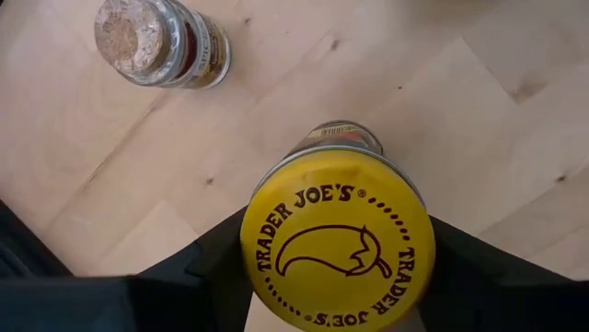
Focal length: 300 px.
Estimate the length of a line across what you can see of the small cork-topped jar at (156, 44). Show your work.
Real size ≈ 6.4 cm
Edge pixels: (96, 44), (229, 44)
Size in the image = 229 - 96 = 133 px
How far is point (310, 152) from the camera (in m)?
0.070
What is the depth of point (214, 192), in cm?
19.3
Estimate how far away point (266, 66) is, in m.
0.168
